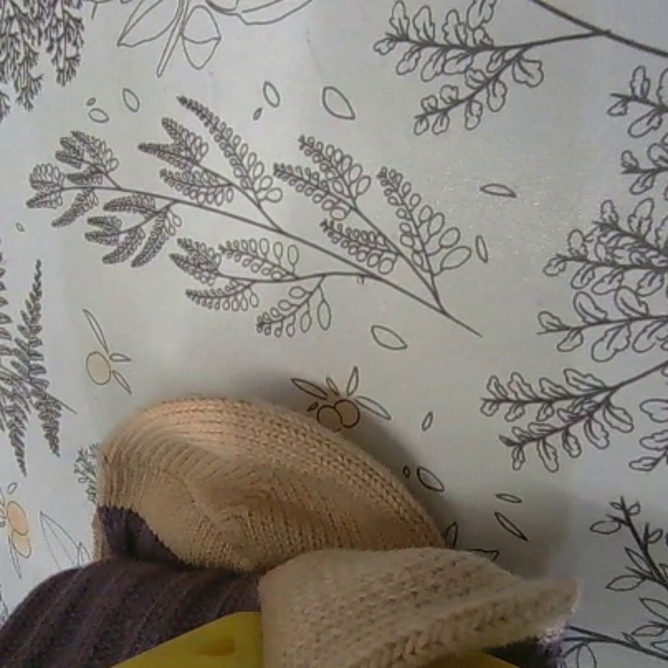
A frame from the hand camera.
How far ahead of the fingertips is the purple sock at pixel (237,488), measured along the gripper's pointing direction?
Around 2.3 centimeters.
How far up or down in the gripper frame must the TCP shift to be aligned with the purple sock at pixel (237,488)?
Up: 1.2 centimeters.
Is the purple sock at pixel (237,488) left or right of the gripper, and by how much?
Left: 1.0 centimeters.
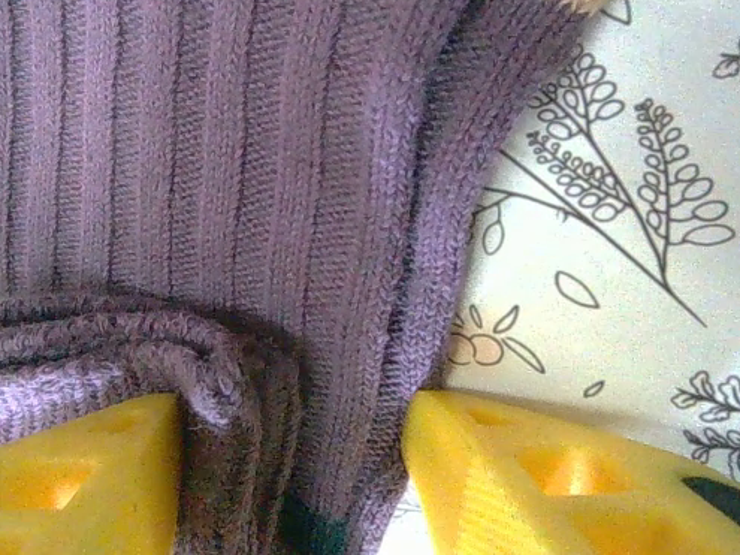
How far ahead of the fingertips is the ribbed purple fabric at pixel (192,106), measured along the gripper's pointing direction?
Around 1.6 centimeters.
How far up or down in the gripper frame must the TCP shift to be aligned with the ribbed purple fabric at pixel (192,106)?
Up: 4.6 centimeters.
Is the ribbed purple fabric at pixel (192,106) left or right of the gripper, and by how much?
Left: 1.7 centimeters.
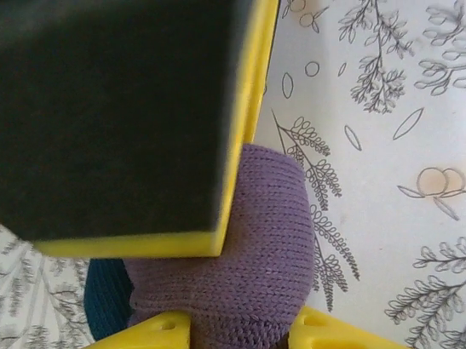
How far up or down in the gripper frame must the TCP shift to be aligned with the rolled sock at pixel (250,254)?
Up: 2.5 centimeters.
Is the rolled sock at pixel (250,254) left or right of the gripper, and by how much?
Right: 0.3 centimeters.
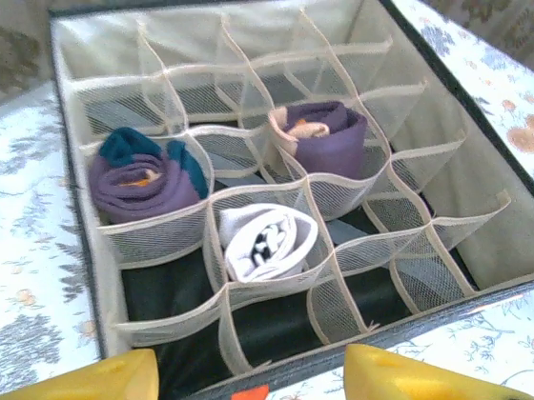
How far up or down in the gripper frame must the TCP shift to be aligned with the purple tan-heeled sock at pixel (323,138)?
Up: 1.1 centimeters.
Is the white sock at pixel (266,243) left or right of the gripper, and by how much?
Right: 1.5 centimeters.
